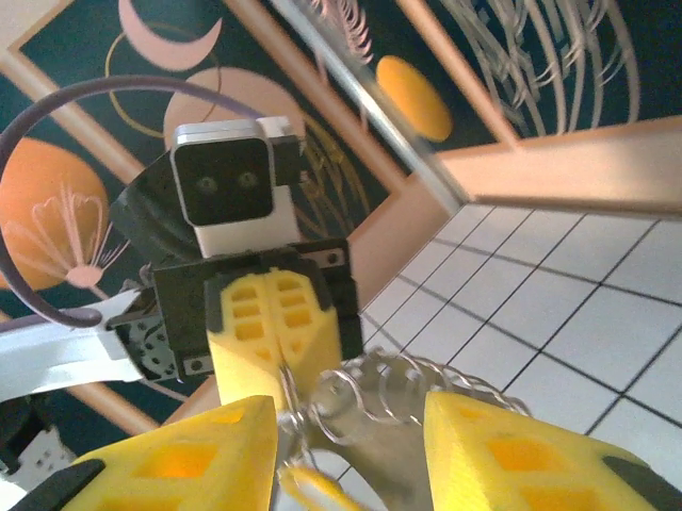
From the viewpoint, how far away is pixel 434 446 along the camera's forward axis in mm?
84

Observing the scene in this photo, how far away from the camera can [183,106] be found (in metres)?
0.74

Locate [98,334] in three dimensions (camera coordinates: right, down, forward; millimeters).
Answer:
(-182, 56, 315)

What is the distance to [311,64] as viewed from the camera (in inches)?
31.07

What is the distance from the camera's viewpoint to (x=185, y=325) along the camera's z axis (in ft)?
0.68

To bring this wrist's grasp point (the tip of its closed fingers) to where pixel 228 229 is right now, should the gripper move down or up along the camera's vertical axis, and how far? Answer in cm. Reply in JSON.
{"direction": "up", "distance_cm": 4.9}

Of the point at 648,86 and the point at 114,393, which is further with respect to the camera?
the point at 114,393

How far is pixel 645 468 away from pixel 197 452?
0.07m

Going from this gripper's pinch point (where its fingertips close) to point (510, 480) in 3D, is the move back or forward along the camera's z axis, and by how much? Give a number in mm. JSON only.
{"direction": "back", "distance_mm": 35}

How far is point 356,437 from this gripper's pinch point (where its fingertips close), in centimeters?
4.9

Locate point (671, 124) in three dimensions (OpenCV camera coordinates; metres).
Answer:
(0.315, -0.129, 0.396)

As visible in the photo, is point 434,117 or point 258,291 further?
point 434,117

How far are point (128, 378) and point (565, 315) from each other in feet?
1.43

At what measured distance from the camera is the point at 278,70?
0.78 meters

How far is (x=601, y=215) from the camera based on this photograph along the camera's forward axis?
0.54m

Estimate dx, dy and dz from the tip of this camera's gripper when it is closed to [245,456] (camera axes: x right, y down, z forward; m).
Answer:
(-0.018, -0.002, -0.024)

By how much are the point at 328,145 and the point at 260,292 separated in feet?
2.25

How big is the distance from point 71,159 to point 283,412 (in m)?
0.75

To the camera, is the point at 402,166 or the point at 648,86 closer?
the point at 648,86

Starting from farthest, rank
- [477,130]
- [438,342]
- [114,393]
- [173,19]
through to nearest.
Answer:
[114,393] → [173,19] → [477,130] → [438,342]

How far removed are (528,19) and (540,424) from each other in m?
0.48

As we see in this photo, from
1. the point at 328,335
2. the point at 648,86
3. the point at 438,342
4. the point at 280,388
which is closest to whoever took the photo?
the point at 280,388

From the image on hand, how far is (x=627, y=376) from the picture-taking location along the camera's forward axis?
364 mm

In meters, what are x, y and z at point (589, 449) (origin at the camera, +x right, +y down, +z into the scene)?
(0.038, 0.029, 0.064)

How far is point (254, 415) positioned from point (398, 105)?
31.64 inches

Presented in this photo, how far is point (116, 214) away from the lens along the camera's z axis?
0.919ft

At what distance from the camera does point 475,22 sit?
0.49 meters
